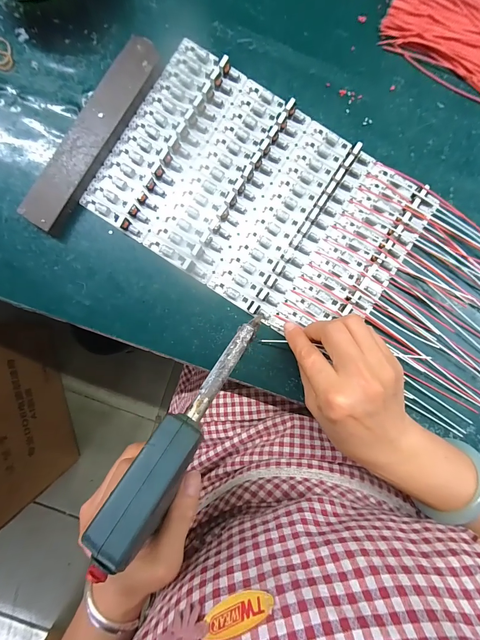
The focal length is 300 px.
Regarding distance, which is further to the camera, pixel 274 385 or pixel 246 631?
pixel 274 385

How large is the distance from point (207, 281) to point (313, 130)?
0.595 ft

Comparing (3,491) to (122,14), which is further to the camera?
(3,491)

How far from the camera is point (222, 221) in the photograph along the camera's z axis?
0.287 m

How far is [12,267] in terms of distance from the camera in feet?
0.957

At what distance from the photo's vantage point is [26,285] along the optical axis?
295 millimetres

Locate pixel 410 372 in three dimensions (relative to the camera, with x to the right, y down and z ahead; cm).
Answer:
(16.7, 5.2, 29.0)

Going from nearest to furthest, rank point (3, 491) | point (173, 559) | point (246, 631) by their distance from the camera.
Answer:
point (246, 631)
point (173, 559)
point (3, 491)

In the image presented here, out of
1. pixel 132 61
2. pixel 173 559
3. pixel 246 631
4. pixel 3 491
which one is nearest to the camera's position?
pixel 246 631

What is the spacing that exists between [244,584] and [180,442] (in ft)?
0.337

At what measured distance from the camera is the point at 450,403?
290 millimetres

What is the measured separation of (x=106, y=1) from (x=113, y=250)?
0.245 meters

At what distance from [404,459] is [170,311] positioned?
23.6 cm

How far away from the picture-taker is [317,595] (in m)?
0.174

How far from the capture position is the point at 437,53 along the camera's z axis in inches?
11.43

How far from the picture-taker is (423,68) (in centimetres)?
29.5

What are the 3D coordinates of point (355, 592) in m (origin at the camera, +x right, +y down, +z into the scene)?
(0.069, 0.162, 0.175)

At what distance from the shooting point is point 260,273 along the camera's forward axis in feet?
0.951

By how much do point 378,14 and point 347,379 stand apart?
35.6 centimetres

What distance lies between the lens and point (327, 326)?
227mm

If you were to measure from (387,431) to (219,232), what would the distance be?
222mm

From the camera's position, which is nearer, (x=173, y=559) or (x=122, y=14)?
(x=173, y=559)

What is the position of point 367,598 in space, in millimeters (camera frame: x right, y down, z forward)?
(75, 163, 173)
